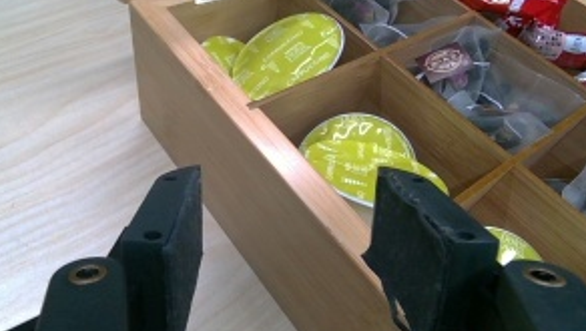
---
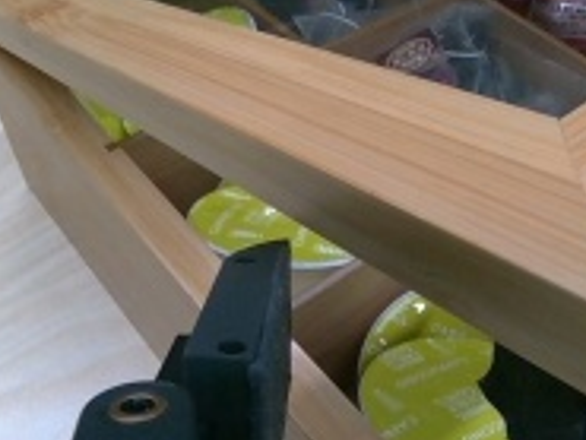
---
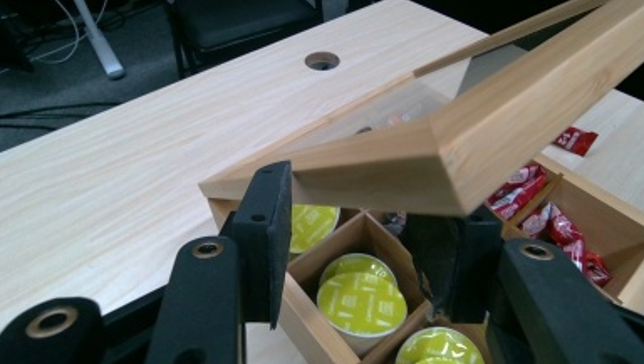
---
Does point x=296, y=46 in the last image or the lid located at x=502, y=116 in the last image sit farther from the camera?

point x=296, y=46 in the last image

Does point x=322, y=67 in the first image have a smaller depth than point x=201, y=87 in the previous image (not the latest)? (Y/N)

N

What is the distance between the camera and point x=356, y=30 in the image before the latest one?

~22.9 centimetres

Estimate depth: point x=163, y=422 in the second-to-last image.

~6.9 centimetres

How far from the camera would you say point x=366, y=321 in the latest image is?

~20.6 centimetres

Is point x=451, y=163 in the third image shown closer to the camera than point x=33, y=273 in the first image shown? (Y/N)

Y

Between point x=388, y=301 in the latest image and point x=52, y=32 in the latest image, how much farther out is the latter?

~157.4 centimetres

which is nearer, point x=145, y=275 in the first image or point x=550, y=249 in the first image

point x=145, y=275 in the first image

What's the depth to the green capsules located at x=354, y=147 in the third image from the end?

~18.1 centimetres

